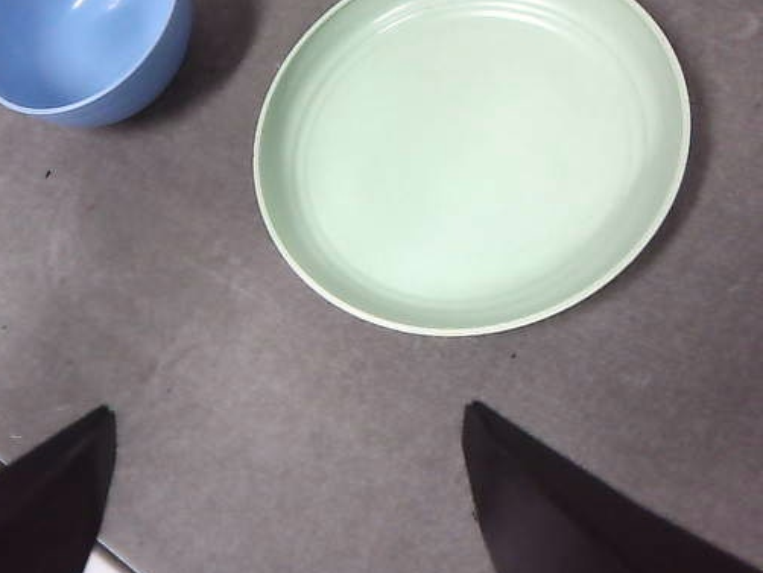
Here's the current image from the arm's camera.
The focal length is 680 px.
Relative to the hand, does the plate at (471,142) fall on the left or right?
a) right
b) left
a
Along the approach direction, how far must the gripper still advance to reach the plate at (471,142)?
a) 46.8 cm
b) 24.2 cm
b
